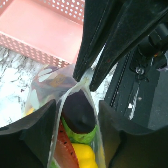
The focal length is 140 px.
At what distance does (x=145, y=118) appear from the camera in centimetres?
41.5

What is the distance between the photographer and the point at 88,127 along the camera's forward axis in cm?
17.6

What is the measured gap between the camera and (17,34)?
39.8cm

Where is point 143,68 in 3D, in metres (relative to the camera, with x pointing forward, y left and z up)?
(0.471, -0.206, 0.055)

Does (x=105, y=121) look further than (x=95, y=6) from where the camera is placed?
Yes

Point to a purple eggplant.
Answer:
(77, 112)

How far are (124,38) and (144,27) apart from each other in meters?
0.01

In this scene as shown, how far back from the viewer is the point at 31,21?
424 millimetres

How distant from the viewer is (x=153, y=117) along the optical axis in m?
0.42

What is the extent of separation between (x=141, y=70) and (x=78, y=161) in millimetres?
363

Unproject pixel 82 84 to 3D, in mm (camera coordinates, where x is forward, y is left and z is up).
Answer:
(116, 2, 0)

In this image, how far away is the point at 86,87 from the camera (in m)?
0.11

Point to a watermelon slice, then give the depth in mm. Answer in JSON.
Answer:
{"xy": [66, 147], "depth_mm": 190}

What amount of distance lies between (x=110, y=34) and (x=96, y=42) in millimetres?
11

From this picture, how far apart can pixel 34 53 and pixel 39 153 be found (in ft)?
0.98

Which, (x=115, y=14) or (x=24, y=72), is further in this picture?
(x=24, y=72)

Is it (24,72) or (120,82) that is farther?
(120,82)

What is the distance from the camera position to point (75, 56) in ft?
1.39

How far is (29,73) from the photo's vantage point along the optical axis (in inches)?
14.62

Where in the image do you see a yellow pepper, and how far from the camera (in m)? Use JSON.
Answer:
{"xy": [84, 155], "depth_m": 0.211}
